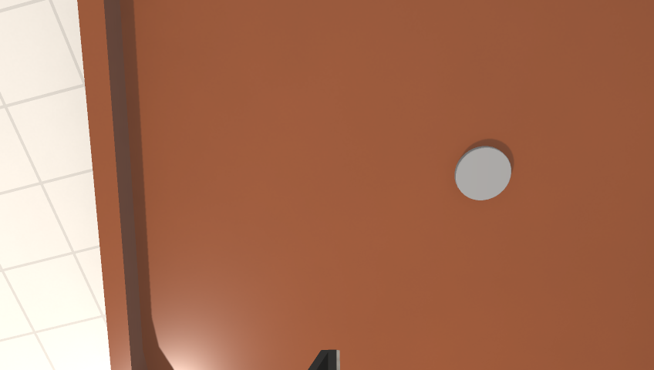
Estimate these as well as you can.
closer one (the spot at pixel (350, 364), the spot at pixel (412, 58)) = spot at pixel (412, 58)
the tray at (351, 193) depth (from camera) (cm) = 18.2
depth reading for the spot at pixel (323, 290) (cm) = 19.4
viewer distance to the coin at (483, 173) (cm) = 17.8
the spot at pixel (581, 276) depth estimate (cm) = 19.5
